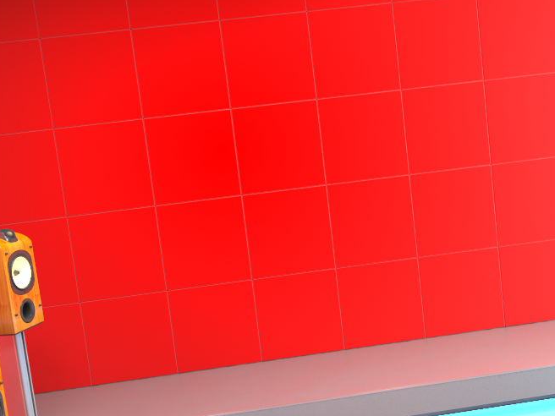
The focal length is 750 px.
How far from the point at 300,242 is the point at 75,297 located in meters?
1.34

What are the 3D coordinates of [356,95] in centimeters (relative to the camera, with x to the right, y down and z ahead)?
(46, -66, 437)

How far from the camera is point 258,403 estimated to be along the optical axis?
3.73m

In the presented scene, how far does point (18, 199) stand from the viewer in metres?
4.28

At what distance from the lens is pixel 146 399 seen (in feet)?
13.2

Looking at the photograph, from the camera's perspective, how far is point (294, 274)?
4.43 meters

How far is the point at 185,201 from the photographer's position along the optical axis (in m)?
4.35

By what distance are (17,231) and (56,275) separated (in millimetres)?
328

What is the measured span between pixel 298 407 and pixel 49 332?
159 centimetres

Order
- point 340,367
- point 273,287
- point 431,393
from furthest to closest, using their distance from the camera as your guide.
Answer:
point 273,287 → point 340,367 → point 431,393

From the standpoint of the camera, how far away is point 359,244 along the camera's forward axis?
14.6 ft

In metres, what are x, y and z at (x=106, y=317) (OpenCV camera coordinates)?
(-0.99, 0.64, 4.36)

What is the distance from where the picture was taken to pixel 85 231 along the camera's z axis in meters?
4.32

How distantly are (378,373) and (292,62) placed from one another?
181 centimetres

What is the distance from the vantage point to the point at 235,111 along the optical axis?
4.33 m

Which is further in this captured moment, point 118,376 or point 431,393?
point 118,376

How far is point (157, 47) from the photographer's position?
427 centimetres

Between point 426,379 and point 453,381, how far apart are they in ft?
0.45

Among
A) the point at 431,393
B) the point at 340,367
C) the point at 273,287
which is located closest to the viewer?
the point at 431,393

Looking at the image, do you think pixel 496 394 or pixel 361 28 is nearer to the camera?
pixel 496 394

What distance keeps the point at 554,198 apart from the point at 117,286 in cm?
266

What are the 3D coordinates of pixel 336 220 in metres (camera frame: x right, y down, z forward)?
(0.35, 0.07, 4.42)

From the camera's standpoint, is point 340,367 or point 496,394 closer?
point 496,394
